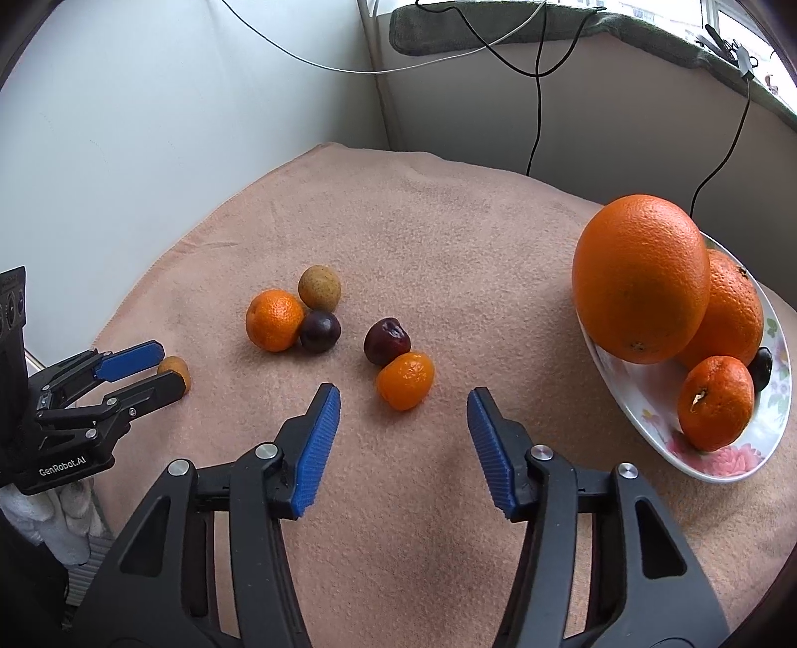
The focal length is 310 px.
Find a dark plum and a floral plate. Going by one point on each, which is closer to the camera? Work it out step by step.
Dark plum: at (388, 340), depth ~ 14.9 cm
Floral plate: at (643, 390), depth ~ 11.0 cm
Comparison: 11.0 < 14.9
Closer: floral plate
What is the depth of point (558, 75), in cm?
24.1
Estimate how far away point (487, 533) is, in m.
0.098
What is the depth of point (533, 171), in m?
0.361
